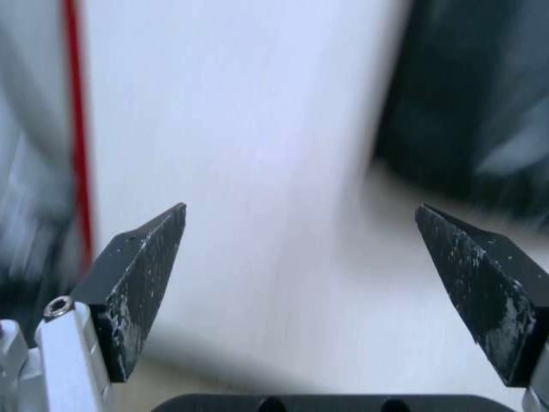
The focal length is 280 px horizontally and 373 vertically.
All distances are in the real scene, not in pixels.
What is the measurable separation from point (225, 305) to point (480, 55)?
493mm

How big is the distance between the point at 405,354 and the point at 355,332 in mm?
93

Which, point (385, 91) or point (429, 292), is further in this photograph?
point (429, 292)

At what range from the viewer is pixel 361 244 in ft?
1.444

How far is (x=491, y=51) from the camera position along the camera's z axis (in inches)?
10.57

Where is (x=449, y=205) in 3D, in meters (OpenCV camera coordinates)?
(0.237, -0.002, 0.376)

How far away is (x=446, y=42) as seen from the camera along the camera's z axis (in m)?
0.282

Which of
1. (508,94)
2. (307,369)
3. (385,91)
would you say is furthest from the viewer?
(307,369)

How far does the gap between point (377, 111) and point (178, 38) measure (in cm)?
28.4

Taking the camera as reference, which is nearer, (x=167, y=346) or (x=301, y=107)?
(x=301, y=107)

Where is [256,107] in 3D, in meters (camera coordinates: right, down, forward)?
(-0.026, -0.107, 0.398)

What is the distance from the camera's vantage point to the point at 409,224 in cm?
41.2

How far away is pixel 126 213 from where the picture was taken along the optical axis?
20.89 inches

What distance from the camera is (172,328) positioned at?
0.569 meters

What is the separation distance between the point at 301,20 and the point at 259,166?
0.164 meters

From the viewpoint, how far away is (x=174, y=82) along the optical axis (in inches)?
16.25

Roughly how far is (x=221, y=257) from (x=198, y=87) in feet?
0.752

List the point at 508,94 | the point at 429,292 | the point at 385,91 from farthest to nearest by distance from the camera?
the point at 429,292
the point at 385,91
the point at 508,94

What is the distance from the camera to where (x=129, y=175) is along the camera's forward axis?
0.496m

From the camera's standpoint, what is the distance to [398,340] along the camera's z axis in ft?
1.620

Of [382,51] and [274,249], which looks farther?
[274,249]

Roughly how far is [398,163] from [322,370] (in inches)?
14.06

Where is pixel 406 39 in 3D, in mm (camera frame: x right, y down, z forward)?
(150, -142, 312)
